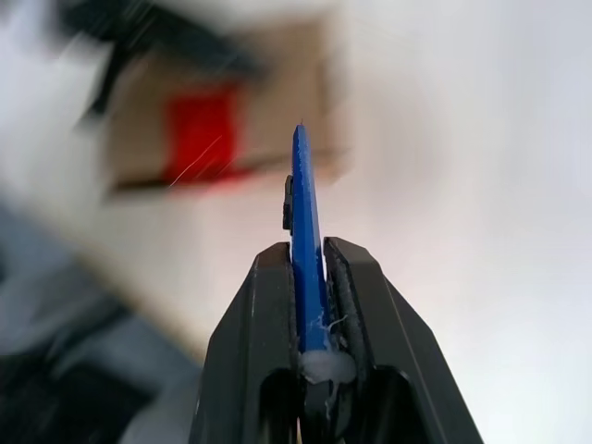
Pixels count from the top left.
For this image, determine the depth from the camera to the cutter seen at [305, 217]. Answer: 0.093 meters.
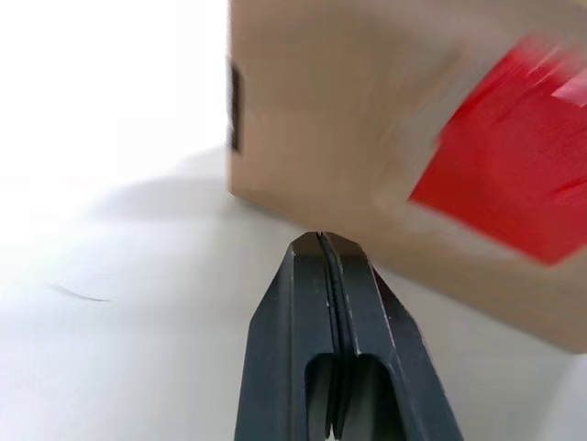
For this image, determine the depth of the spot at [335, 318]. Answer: 0.062 meters.
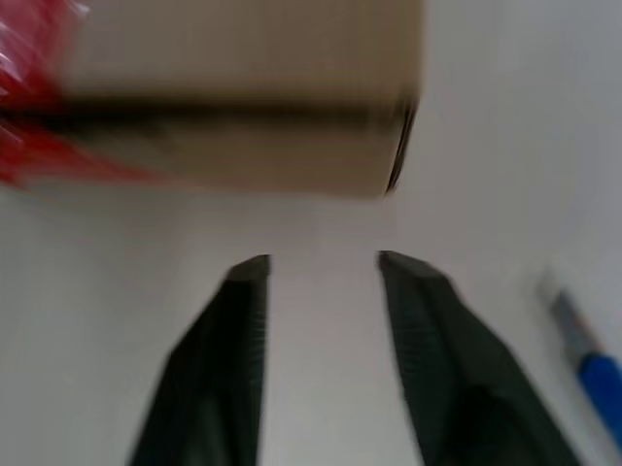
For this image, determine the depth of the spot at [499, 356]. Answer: 0.062 meters.
